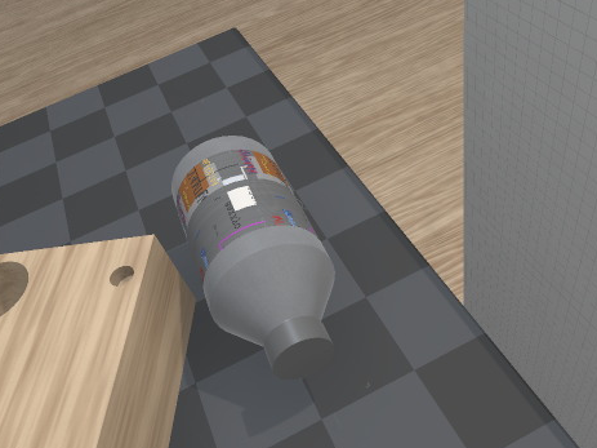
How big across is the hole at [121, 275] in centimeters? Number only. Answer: 1.3
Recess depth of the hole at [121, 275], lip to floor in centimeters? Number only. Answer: 0.8
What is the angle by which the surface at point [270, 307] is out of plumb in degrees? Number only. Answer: 51
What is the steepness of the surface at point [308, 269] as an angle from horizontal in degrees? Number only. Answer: 58
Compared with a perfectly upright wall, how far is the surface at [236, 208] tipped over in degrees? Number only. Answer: 90
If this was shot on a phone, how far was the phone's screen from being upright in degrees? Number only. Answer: 45
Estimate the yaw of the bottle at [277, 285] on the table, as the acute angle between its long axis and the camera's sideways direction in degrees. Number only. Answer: 69
